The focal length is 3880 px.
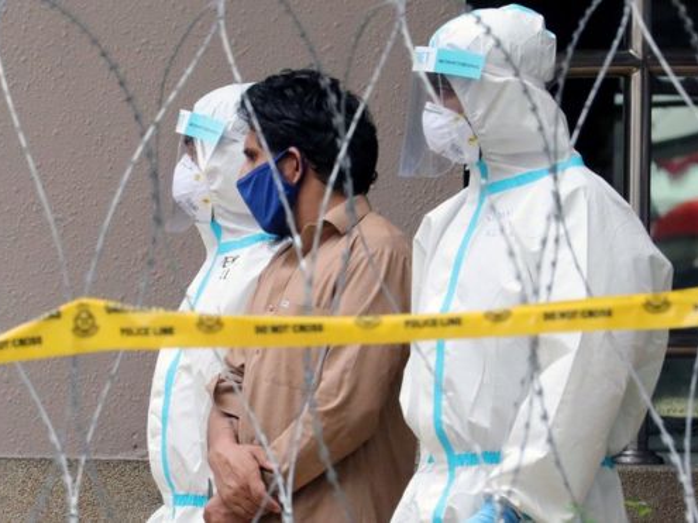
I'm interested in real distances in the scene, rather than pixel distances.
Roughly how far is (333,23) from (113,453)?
145 cm

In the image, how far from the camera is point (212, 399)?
8.67m

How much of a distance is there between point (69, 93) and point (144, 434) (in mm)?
1065

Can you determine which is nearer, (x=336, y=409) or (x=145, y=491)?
(x=336, y=409)

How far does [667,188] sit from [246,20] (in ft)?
4.46

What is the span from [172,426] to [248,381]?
2.81 feet

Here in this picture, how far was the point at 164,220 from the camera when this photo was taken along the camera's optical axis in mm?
10747

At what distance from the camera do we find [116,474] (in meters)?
11.5

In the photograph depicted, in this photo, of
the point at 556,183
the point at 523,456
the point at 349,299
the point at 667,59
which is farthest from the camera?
the point at 667,59

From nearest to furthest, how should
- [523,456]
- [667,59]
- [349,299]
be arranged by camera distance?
[523,456], [349,299], [667,59]

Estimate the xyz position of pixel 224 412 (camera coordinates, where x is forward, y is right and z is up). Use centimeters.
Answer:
(846, -27, -33)

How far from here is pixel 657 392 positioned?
1164 centimetres

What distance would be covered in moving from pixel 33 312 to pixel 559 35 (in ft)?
5.97

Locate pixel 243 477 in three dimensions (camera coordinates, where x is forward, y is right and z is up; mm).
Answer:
(7940, -216, -441)

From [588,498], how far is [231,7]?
474 centimetres

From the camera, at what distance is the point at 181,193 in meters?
9.75

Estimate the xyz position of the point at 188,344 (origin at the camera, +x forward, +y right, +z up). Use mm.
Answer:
(5393, -223, -116)

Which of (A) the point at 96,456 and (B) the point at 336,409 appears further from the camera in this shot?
(A) the point at 96,456

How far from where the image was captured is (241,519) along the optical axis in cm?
804

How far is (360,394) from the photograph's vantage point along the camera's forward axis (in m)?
7.80

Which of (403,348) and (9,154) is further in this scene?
(9,154)

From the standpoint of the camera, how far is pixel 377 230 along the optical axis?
817cm

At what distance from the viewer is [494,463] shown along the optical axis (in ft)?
23.2
